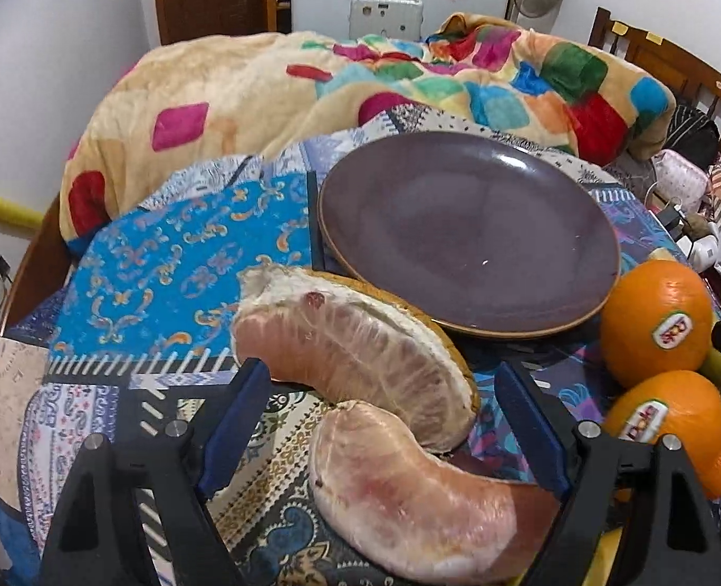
How far away from the viewer does the purple plate at (467, 231) sit?
[A] 18.5 cm [B] 29.7 cm
[A]
Work out how much farther the point at (270, 162) lies from the camera than the point at (494, 176) does.
[A] 13.6 cm [B] 21.8 cm
[A]
Roughly how much farther back than the point at (297, 435) is the point at (530, 305)?
[A] 4.0 cm [B] 2.4 cm
[B]
